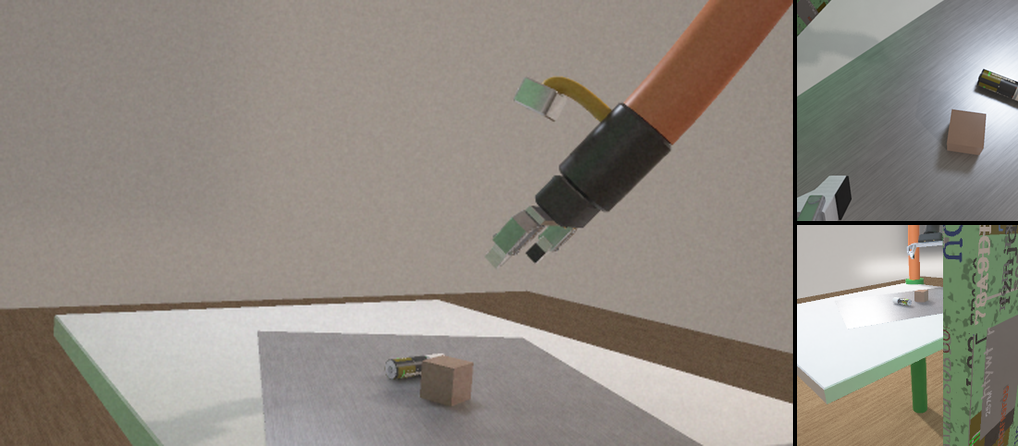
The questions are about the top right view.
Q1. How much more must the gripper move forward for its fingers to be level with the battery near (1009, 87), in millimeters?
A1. approx. 162 millimeters

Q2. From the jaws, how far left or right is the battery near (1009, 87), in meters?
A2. 0.070 meters right

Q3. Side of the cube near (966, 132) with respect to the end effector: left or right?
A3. right

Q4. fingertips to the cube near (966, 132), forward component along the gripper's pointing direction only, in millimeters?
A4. approx. 117 millimeters

